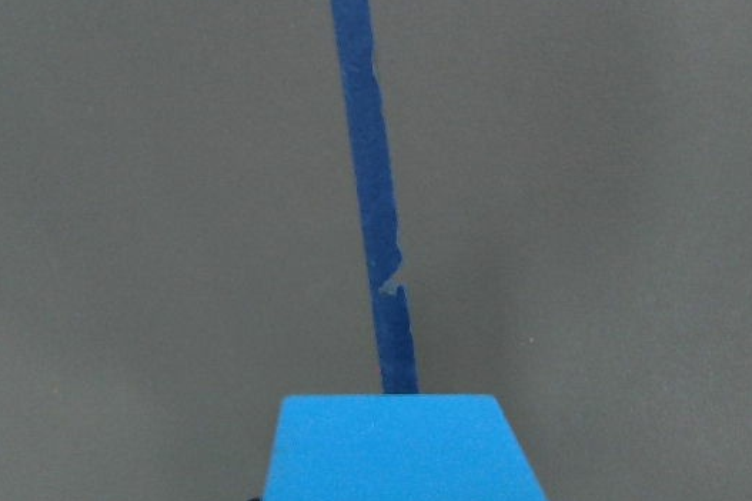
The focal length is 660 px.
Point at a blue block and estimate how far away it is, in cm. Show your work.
Pixel: (354, 454)
Edge pixels: (273, 456), (524, 456)
Size in pixels = 524 - 273 = 251 px
Physical size ≈ 4.7 cm
Depth = focal length * physical size / size in pixels = 660 * 4.7 / 251 = 12.4 cm
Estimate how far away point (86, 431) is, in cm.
19.4
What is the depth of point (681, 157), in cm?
16.9
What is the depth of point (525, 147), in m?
0.173
